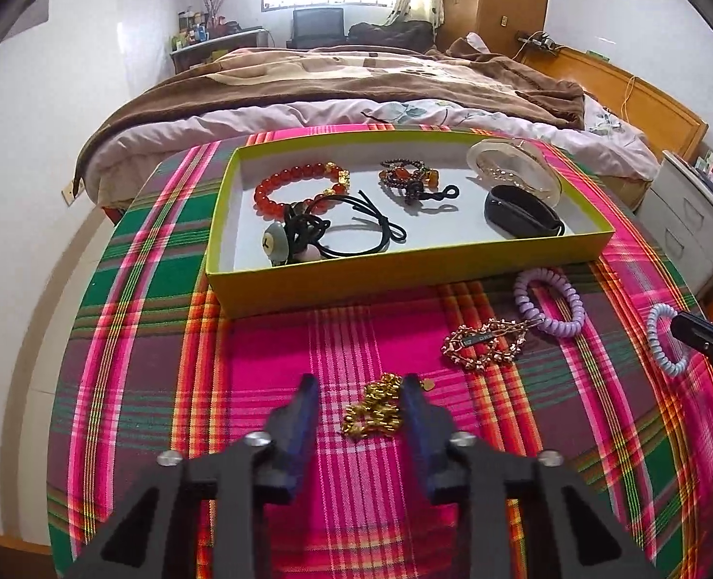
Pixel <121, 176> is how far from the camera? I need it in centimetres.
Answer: 49.1
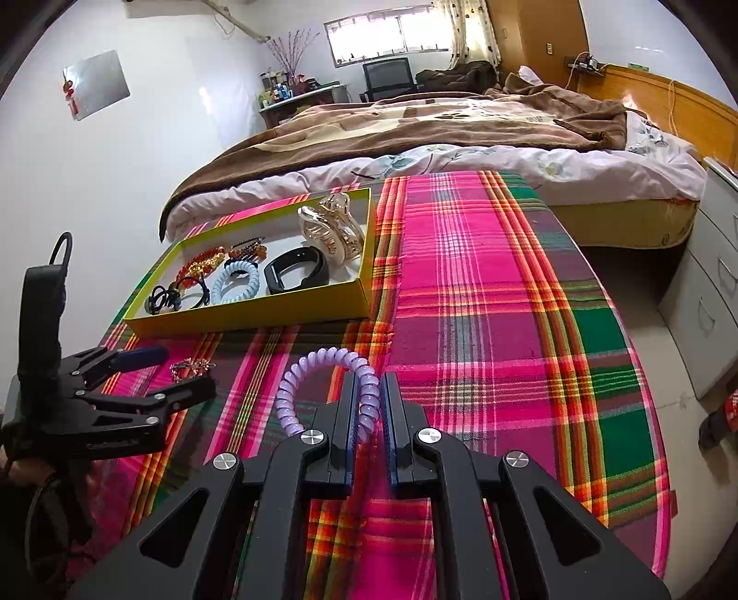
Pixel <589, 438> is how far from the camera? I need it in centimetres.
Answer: 10.3
